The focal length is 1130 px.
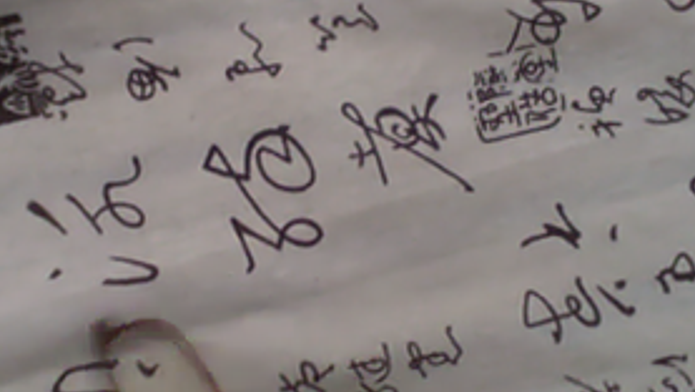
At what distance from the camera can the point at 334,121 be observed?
0.35 metres

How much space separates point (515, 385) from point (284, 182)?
0.318ft

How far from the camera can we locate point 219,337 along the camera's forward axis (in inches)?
13.37

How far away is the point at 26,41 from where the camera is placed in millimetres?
332

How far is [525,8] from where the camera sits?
36.0 centimetres

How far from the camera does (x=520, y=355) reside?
0.36 meters

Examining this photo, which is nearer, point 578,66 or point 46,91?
point 46,91

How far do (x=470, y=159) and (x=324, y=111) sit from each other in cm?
4.9

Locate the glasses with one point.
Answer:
[159,385]

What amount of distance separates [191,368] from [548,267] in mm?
117

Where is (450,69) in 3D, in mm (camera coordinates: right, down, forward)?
(32, -40, 360)

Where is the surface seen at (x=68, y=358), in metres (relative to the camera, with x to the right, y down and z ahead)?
(-0.082, 0.048, 0.330)

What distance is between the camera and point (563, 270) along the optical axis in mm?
363

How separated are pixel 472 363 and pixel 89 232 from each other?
0.12 metres

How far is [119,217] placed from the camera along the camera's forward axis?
0.34 metres

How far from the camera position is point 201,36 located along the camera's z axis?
0.34 metres

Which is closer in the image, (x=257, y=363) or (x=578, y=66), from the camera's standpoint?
(x=257, y=363)
